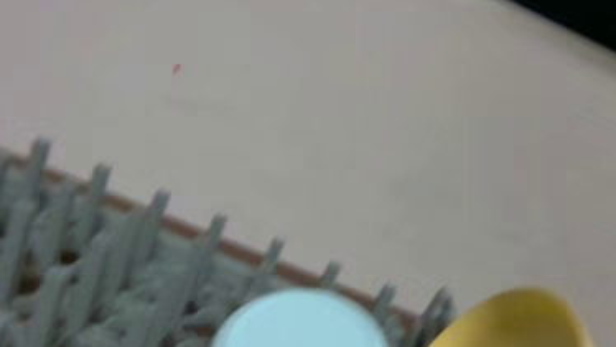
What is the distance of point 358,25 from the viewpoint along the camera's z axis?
1.907 feet

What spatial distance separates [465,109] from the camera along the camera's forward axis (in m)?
0.591

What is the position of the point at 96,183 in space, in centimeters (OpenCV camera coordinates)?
(-18.0, 0.9, 47.8)

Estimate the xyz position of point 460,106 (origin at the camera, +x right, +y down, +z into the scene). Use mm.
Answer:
(171, -76, 591)

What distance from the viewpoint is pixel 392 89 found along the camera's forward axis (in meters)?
0.593

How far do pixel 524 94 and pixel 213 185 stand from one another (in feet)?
1.209

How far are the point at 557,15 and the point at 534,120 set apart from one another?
4.86 inches

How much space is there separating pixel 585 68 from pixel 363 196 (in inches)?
11.26

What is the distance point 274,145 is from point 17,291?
0.300 metres

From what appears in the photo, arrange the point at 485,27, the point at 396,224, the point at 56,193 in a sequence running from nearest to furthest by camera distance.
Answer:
the point at 56,193 < the point at 485,27 < the point at 396,224

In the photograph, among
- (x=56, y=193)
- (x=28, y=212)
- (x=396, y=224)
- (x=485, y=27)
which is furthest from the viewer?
(x=396, y=224)

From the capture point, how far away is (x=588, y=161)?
23.26 inches

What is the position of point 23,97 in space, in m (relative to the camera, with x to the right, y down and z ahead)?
(-0.312, -0.083, 0.628)

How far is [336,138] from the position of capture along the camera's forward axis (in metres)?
0.611

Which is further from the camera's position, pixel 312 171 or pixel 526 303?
pixel 312 171

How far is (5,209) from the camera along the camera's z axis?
1.480ft

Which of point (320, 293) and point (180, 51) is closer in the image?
point (320, 293)

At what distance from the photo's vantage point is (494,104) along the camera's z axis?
1.926 ft

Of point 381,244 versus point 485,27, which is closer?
point 485,27

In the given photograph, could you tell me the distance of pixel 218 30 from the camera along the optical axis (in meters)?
0.595

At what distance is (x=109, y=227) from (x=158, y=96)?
0.192 m

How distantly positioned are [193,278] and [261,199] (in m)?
0.197

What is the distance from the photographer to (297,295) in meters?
0.318
